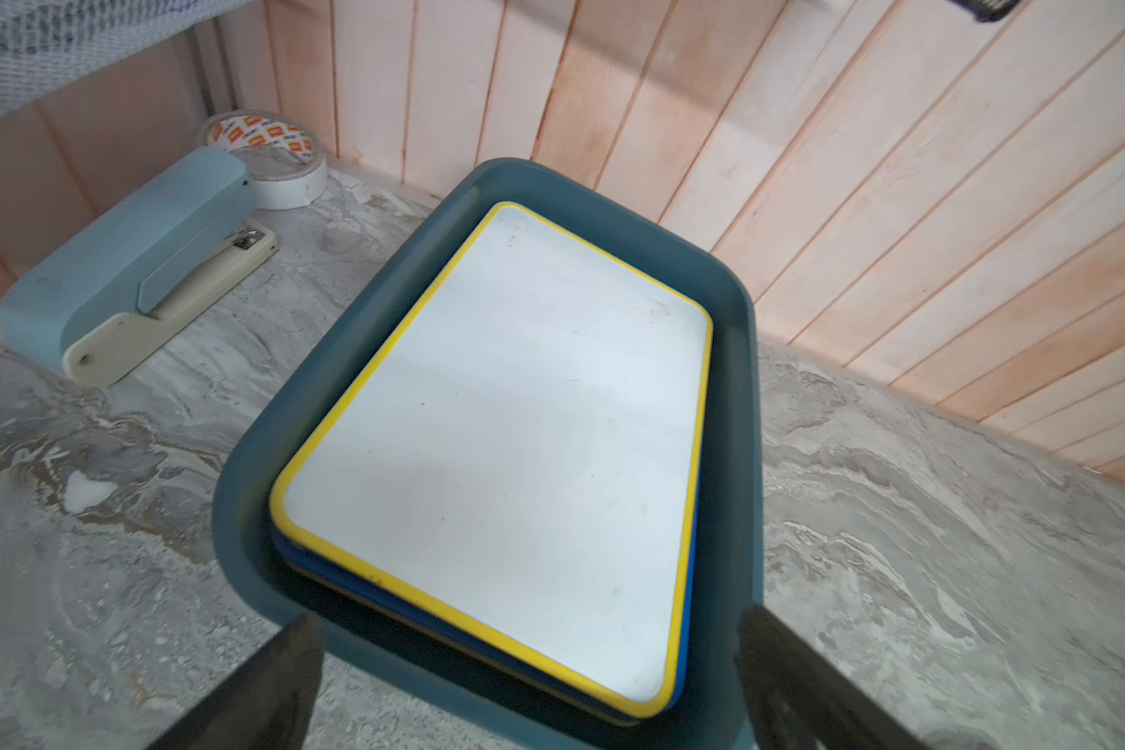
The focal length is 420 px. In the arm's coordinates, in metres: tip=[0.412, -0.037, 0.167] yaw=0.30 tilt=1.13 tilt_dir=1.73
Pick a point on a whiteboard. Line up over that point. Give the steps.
Whiteboard: at (499, 444)
Where the gripper would land: (441, 679)
Error right in the image ≈ 0.013 m
Error up in the image ≈ 0.104 m
Image right, in the arm's axes = (cos(yaw), sin(yaw)) = (cos(0.30), sin(0.30)) = (0.955, 0.296)
Image up, in the arm's axes = (-sin(yaw), cos(yaw)) = (-0.296, 0.955)
Move = error right × image right + error up × image up = 0.013 × (0.955, 0.296) + 0.104 × (-0.296, 0.955) = (-0.018, 0.103) m
New position = tip + move = (0.412, -0.037) + (-0.018, 0.103) = (0.394, 0.066) m
Distance to move = √((-0.018)² + 0.103²) = 0.105 m
Already lined up (within 0.02 m)? 0.105 ≥ 0.02, so no
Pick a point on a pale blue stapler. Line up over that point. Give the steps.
Pale blue stapler: at (133, 268)
Where the gripper would land: (441, 679)
Error right in the image ≈ -0.195 m
Error up in the image ≈ 0.169 m
Image right, in the arm's axes = (cos(yaw), sin(yaw)) = (cos(0.30), sin(0.30)) = (0.955, 0.296)
Image up, in the arm's axes = (-sin(yaw), cos(yaw)) = (-0.296, 0.955)
Move = error right × image right + error up × image up = -0.195 × (0.955, 0.296) + 0.169 × (-0.296, 0.955) = (-0.236, 0.104) m
New position = tip + move = (0.412, -0.037) + (-0.236, 0.104) = (0.176, 0.067) m
Distance to move = √((-0.236)² + 0.104²) = 0.258 m
Already lined up (within 0.02 m)? 0.258 ≥ 0.02, so no
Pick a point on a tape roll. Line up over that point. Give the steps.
Tape roll: at (271, 162)
Where the gripper would land: (441, 679)
Error right in the image ≈ -0.185 m
Error up in the image ≈ 0.332 m
Image right, in the arm's axes = (cos(yaw), sin(yaw)) = (cos(0.30), sin(0.30)) = (0.955, 0.296)
Image up, in the arm's axes = (-sin(yaw), cos(yaw)) = (-0.296, 0.955)
Move = error right × image right + error up × image up = -0.185 × (0.955, 0.296) + 0.332 × (-0.296, 0.955) = (-0.275, 0.262) m
New position = tip + move = (0.412, -0.037) + (-0.275, 0.262) = (0.137, 0.225) m
Distance to move = √((-0.275)² + 0.262²) = 0.380 m
Already lined up (within 0.02 m)? 0.380 ≥ 0.02, so no
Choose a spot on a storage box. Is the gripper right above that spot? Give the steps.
Storage box: at (730, 392)
Where the gripper would land: (441, 679)
Error right in the image ≈ 0.176 m
Error up in the image ≈ 0.161 m
Image right, in the arm's axes = (cos(yaw), sin(yaw)) = (cos(0.30), sin(0.30)) = (0.955, 0.296)
Image up, in the arm's axes = (-sin(yaw), cos(yaw)) = (-0.296, 0.955)
Move = error right × image right + error up × image up = 0.176 × (0.955, 0.296) + 0.161 × (-0.296, 0.955) = (0.120, 0.206) m
New position = tip + move = (0.412, -0.037) + (0.120, 0.206) = (0.532, 0.169) m
Distance to move = √(0.120² + 0.206²) = 0.238 m
Lined up (within 0.02 m)? 0.238 ≥ 0.02, so no
